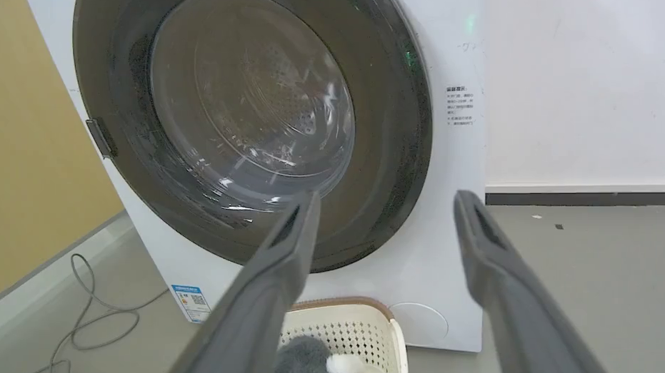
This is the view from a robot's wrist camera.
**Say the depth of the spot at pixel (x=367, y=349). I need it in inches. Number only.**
23.7

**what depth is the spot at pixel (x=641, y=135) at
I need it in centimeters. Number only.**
76.2

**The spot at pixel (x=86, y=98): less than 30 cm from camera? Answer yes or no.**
No

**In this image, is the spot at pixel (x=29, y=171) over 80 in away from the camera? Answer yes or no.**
No

